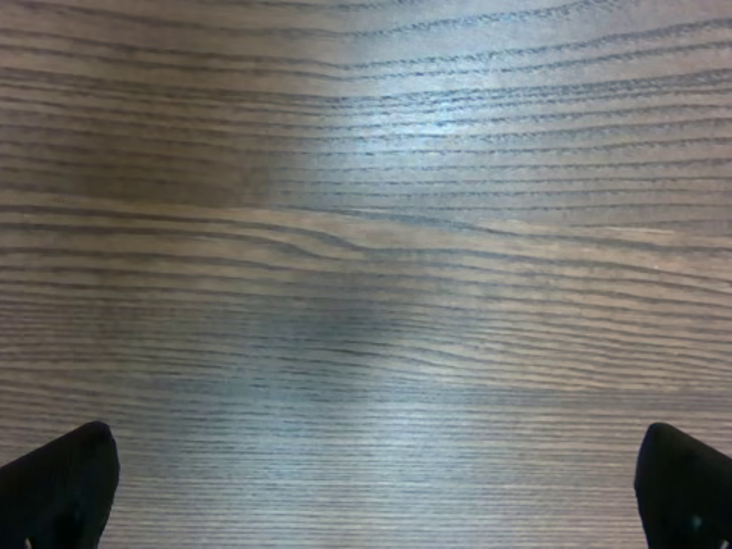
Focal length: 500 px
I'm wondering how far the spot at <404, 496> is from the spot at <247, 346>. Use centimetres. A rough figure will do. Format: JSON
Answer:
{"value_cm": 10}
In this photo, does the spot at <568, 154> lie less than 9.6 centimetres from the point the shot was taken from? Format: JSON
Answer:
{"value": false}
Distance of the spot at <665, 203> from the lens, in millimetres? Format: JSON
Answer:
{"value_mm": 198}
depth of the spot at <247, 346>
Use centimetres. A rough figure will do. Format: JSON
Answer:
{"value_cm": 20}
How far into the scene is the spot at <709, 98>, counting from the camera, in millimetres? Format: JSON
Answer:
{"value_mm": 187}
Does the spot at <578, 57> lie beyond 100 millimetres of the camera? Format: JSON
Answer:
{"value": true}
